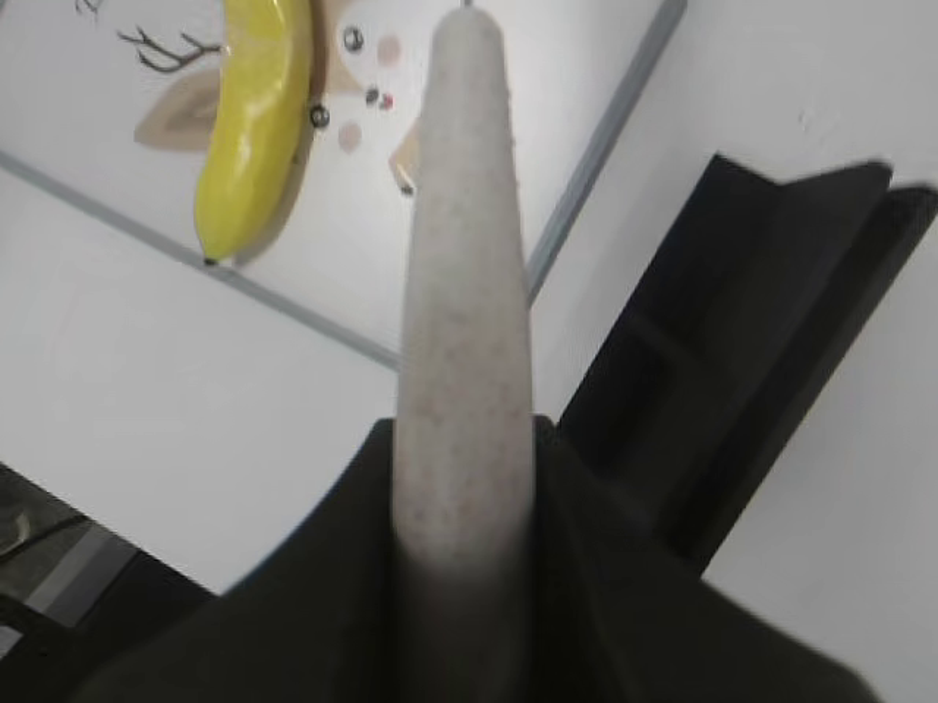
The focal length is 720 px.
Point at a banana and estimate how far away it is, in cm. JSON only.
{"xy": [268, 62], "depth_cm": 30.3}
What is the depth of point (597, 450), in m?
0.331
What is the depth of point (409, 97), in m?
0.322
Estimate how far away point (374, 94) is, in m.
0.325
